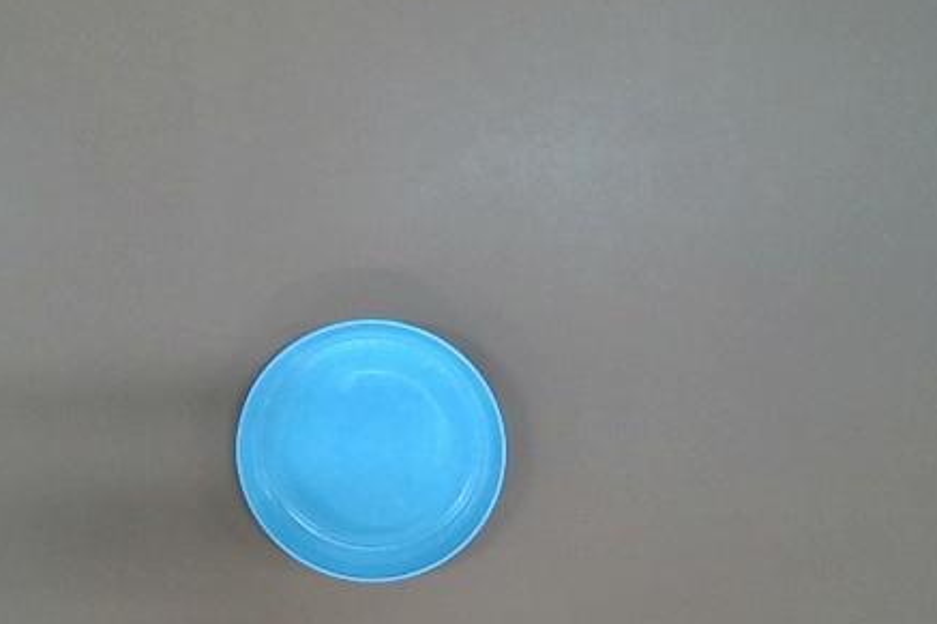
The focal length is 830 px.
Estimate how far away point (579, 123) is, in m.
0.591
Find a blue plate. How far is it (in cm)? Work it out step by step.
Position in the image: (372, 447)
Edge pixels: (277, 357), (464, 543)
Size in pixels = √((464 − 277)² + (543 − 357)²) = 264 px
True size ≈ 19.6 cm
Depth = focal length × true size ÷ size in pixels = 830 × 19.6 ÷ 264 = 61.6 cm
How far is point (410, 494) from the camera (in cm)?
63.5
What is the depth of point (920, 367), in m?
0.617
